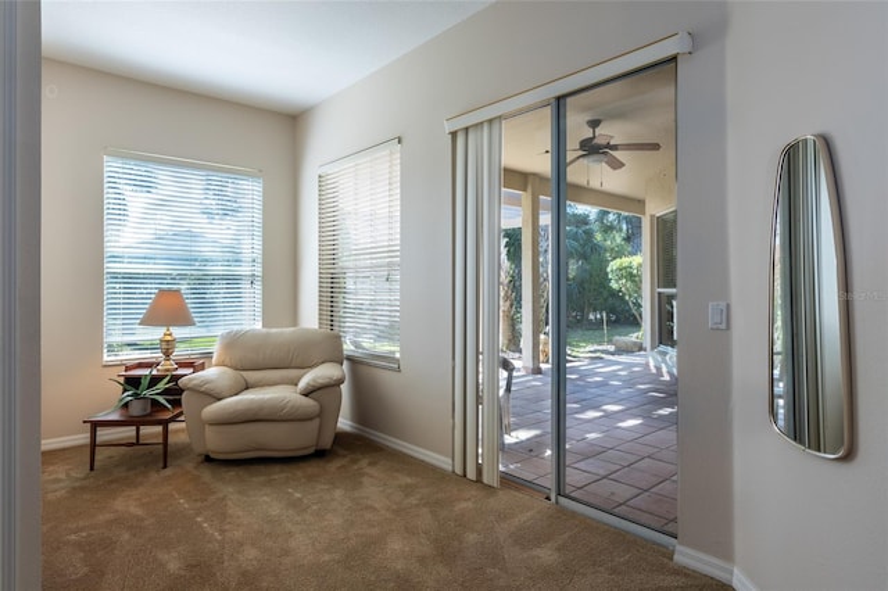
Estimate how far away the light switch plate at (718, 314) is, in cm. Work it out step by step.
Opposite edges: (718, 301), (718, 330)
True span ≈ 12.1 cm
Span in the image = 330 - 301 = 29 px
Focal length ≈ 520 px
Distance = focal length · true span / span in the image = 520 · 12.1 / 29 = 217.0 cm
